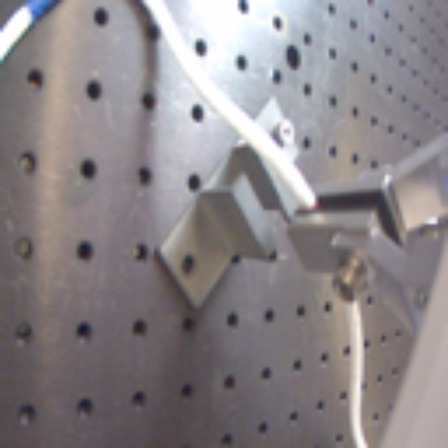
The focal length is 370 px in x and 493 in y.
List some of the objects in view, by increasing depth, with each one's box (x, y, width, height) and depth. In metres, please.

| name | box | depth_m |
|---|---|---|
| metal pegboard | [0, 0, 448, 448] | 0.139 |
| gray metal bracket | [158, 102, 140, 206] | 0.161 |

